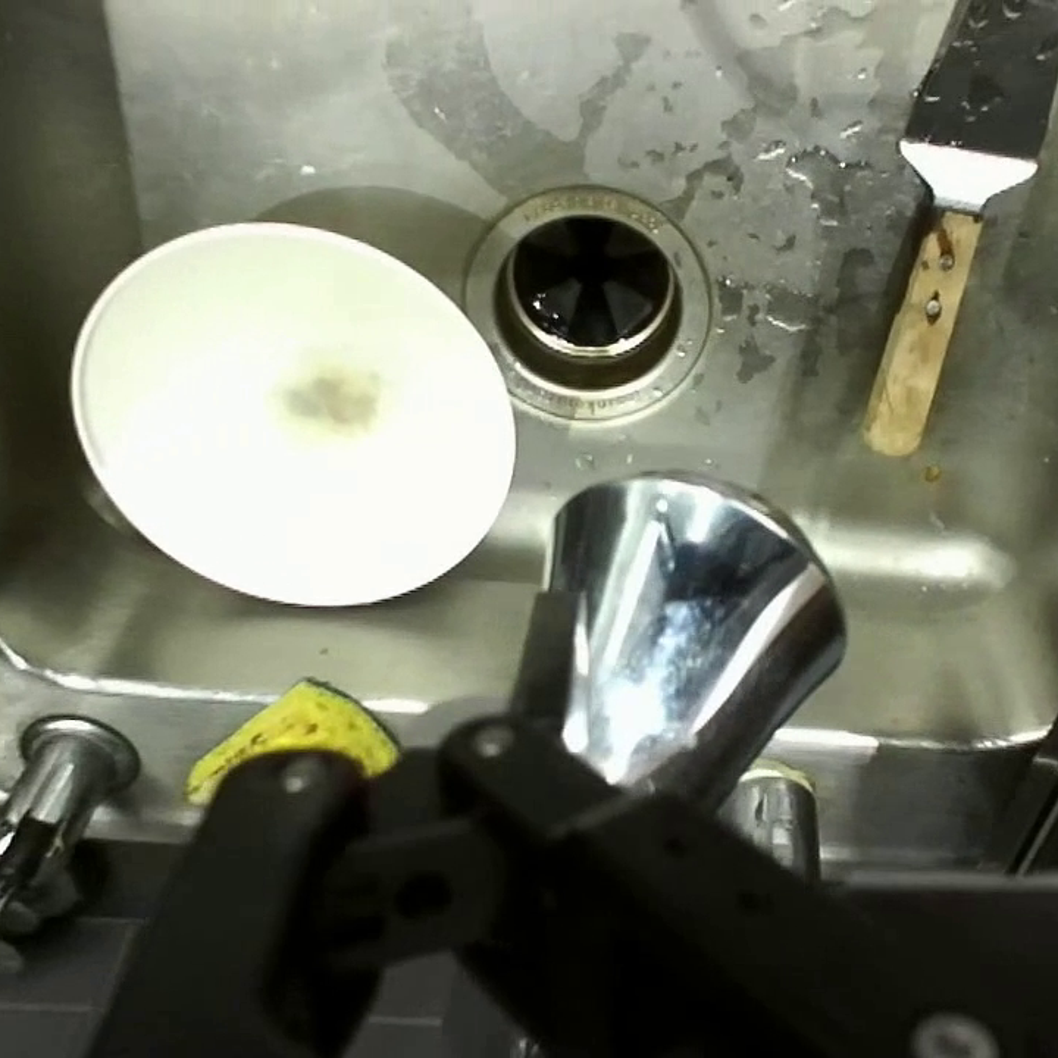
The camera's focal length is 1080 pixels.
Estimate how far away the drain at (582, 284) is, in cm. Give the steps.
Real span ≈ 11.4 cm
Endpoints: (535, 197), (649, 406)
Span in the image = √((649 - 535)² + (406 - 197)²) = 238 px
Distance from the camera = focal length × real span / span in the image = 1080 × 11.4 / 238 = 51.7 cm
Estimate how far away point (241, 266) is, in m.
0.418
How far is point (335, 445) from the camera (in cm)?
49.1
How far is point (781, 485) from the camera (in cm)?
55.7
